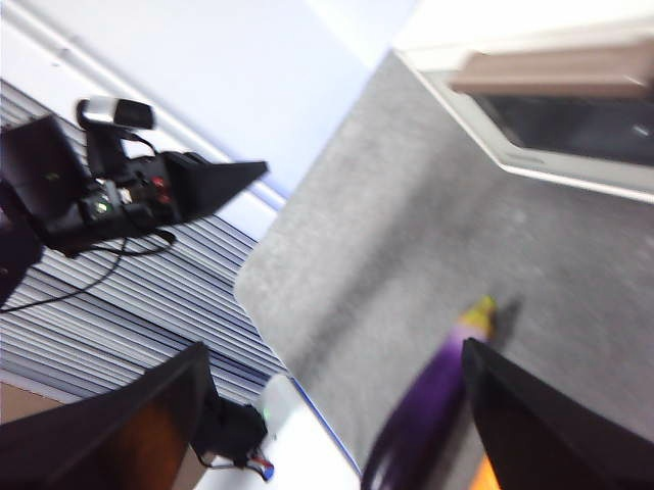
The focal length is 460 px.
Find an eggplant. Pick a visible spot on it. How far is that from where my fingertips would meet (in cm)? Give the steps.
Where the fingertips would meet: at (338, 354), depth ≈ 12.3 cm
Eggplant: at (435, 398), depth ≈ 38.7 cm
Ahead = object depth − fingertip depth = 38.7 − 12.3 = 26.4 cm
Right of the fingertips ≈ 8.3 cm
Down from the fingertips ≈ 10.1 cm
Total distance = √(ahead² + right² + down²) = √(26.4² + 8.3² + 10.1²) = 29.5 cm
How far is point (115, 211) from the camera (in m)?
0.376
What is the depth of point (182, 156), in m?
0.386
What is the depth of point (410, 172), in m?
0.638
